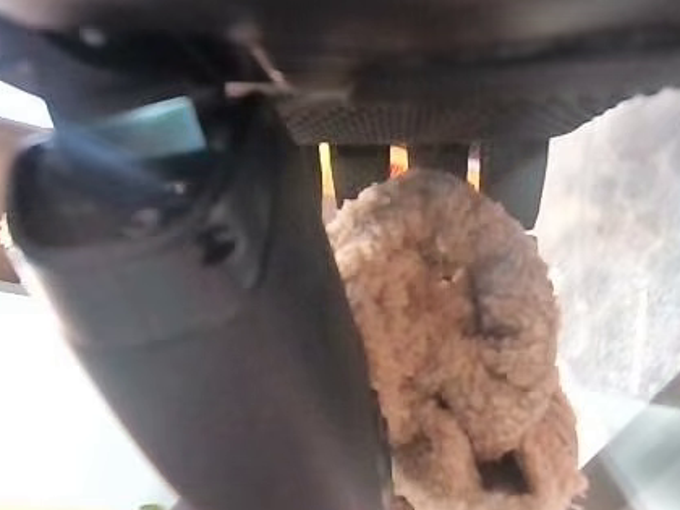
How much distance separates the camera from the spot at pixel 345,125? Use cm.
6.8
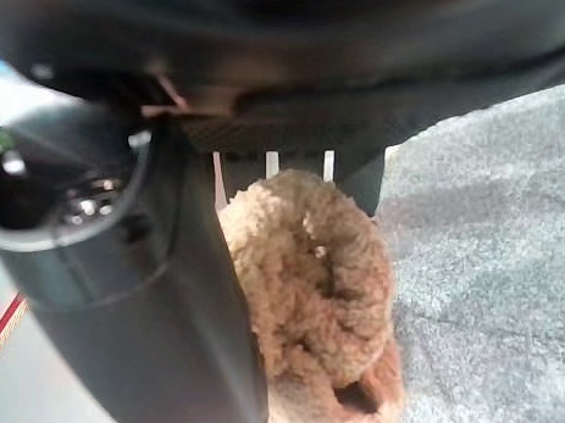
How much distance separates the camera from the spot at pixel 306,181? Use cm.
8.5
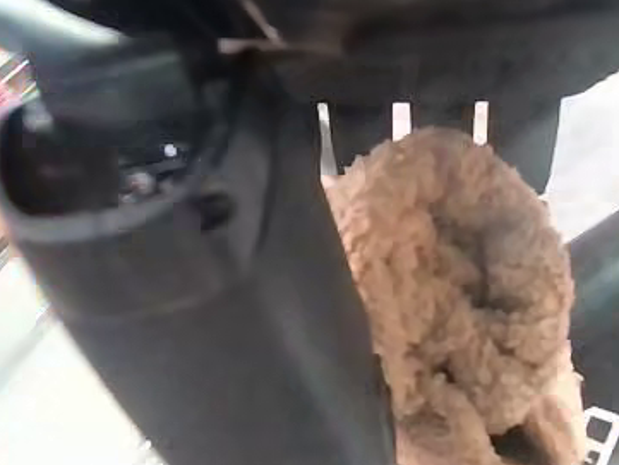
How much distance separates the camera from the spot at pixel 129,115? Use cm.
5.7
